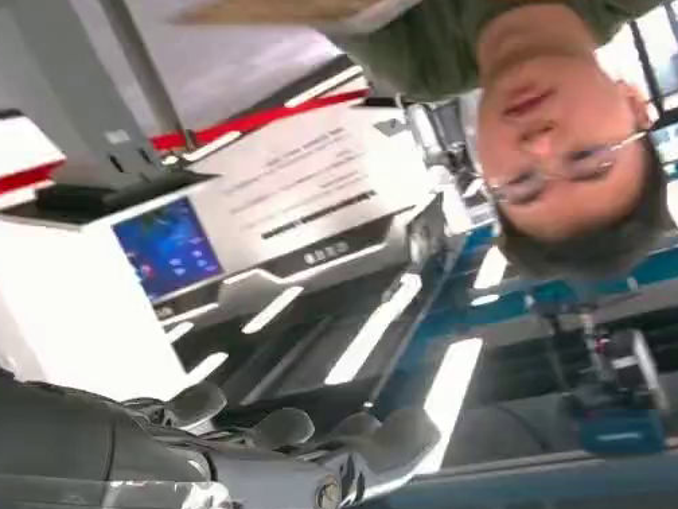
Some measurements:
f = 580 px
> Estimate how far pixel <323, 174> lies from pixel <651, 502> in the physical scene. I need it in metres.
The distance is about 4.805 metres.
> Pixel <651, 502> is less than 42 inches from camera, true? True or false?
false
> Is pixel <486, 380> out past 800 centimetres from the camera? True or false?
false
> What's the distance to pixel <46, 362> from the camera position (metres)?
Roughly 3.046 metres.
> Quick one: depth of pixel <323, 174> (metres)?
6.406 metres, roughly.
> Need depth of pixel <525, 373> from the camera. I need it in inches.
Around 130.9 inches.
